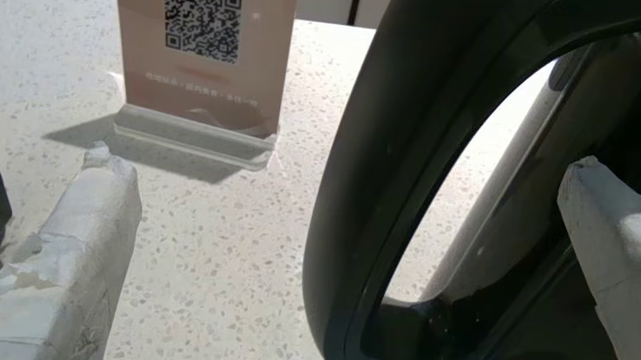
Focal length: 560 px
1. Is the spot at (236, 65) in excess of 10 centimeters from the lens?
yes
2. Is the spot at (293, 248) in excess of 20 centimeters from the lens?
yes
3. Is the spot at (89, 99) in excess of 20 centimeters from the lens?
yes
